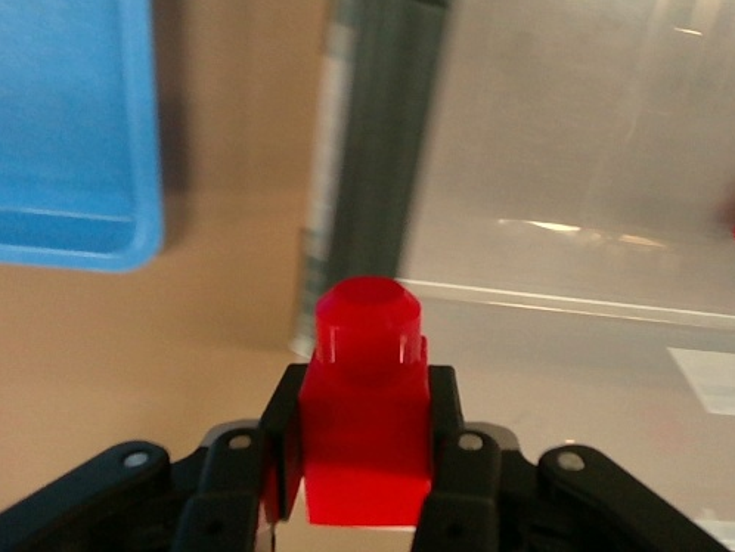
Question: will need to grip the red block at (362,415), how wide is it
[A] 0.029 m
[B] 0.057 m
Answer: A

